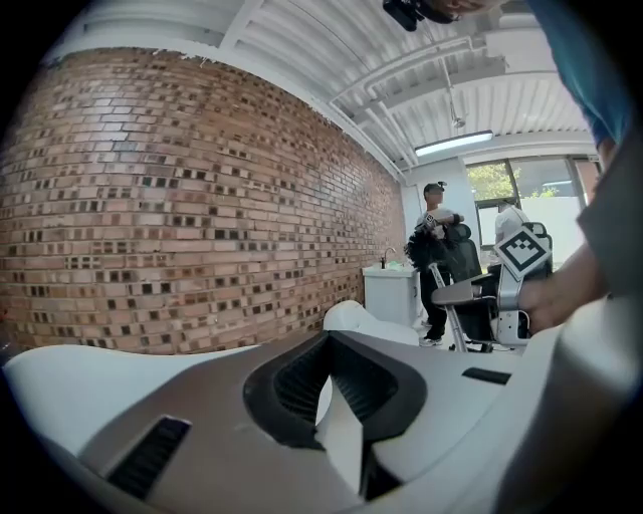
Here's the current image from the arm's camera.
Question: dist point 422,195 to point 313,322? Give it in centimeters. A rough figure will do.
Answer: 314

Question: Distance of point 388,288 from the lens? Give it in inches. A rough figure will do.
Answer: 58

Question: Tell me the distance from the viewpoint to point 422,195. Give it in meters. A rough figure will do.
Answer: 2.72

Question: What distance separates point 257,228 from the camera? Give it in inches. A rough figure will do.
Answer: 34

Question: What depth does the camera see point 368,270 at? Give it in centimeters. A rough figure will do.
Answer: 161

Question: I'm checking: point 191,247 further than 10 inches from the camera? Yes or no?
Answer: yes

